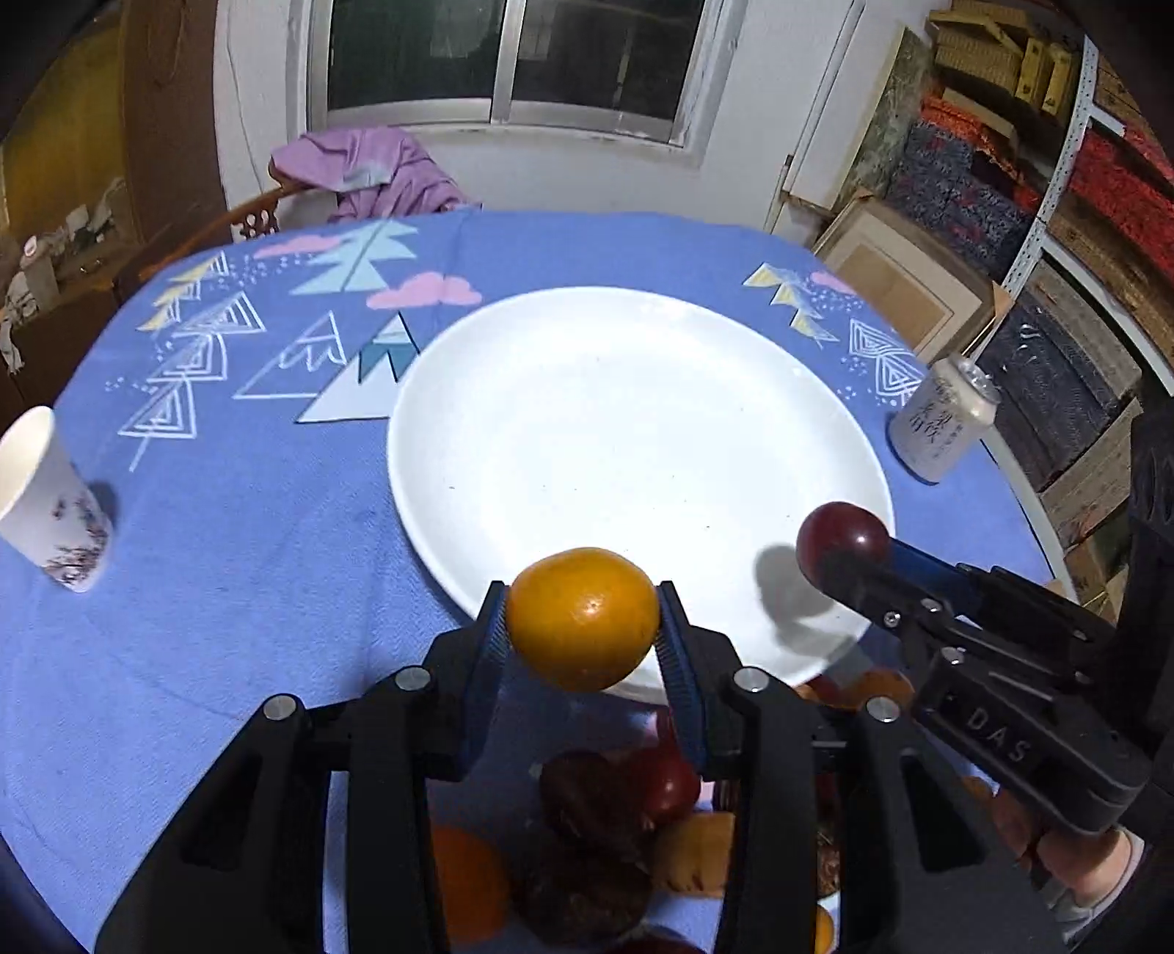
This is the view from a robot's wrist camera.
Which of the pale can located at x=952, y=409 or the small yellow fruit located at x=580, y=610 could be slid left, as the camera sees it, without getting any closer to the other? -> the small yellow fruit
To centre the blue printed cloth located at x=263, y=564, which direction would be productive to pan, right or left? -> left
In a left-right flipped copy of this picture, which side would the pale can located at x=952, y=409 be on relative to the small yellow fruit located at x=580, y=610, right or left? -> left
